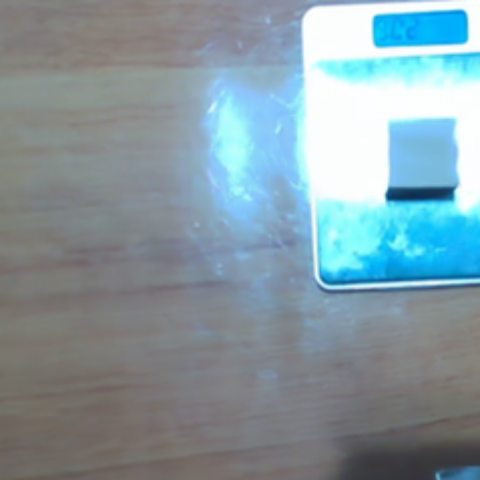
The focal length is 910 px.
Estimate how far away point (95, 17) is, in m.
0.422
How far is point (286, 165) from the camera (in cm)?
42.2
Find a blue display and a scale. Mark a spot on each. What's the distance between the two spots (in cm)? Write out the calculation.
Blue display: at (418, 27), depth ≈ 41.1 cm
Scale: at (364, 240), depth ≈ 40.9 cm
Difference in the image plane ≈ 9.9 cm
Depth difference = 41.1 - 40.9 = 0.2 cm
Total distance = sqrt(difference in the image plane^2 + depth difference^2) = sqrt(9.9^2 + 0.2^2) = 9.9 cm
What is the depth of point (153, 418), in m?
0.423
